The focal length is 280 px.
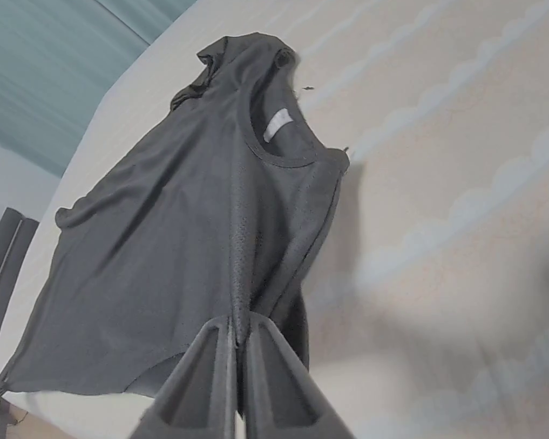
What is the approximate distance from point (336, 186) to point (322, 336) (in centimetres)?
8.5

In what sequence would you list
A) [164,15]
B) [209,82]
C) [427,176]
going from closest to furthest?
1. [427,176]
2. [209,82]
3. [164,15]

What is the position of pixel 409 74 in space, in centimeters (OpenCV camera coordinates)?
(10.1, -10.0, 17.7)

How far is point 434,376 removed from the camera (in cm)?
11.1

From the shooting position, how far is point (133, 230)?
30.8 centimetres

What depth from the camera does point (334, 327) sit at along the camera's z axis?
14.6 cm

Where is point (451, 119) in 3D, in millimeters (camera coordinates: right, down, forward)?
(108, -56, 149)

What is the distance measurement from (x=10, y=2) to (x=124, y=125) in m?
1.557

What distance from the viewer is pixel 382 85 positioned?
189mm

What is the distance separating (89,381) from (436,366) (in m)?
0.287

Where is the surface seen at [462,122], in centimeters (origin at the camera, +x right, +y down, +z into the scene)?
(11.3, -5.2, 14.4)

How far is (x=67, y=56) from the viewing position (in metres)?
1.256

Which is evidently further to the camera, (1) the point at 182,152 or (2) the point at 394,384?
(1) the point at 182,152

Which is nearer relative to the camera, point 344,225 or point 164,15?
point 344,225

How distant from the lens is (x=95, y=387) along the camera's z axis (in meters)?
0.218

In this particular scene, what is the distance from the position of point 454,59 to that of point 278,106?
0.148 m

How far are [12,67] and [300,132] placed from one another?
220.1cm

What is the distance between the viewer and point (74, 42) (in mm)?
1200

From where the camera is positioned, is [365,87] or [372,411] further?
[365,87]

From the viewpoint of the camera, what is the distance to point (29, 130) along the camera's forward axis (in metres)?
1.617

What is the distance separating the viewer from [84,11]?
3.501ft

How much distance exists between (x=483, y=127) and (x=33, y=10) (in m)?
2.046

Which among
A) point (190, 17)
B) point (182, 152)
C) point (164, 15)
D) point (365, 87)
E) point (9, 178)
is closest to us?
point (365, 87)
